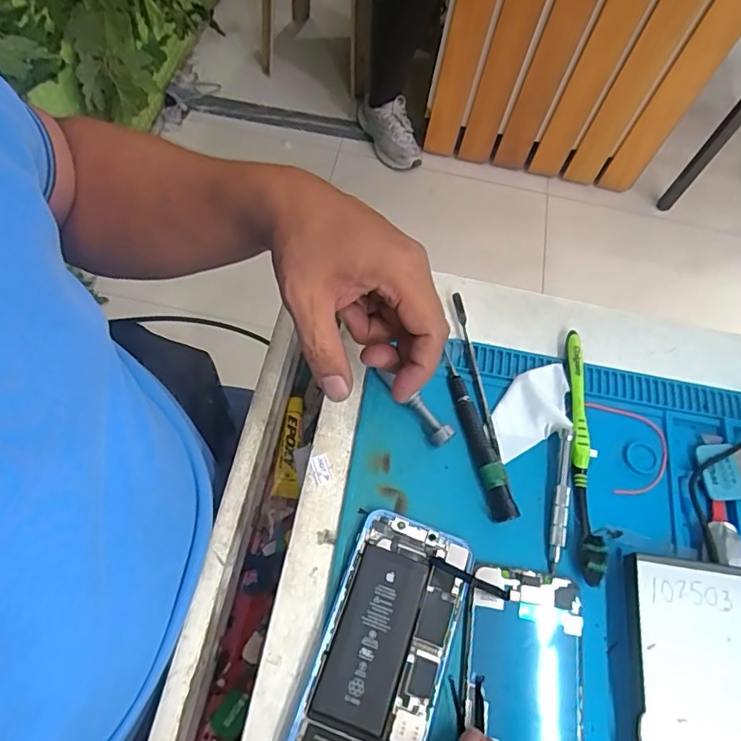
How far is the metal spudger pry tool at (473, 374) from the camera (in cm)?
39.8
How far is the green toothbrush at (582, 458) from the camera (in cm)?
37.7
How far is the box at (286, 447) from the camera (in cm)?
46.2
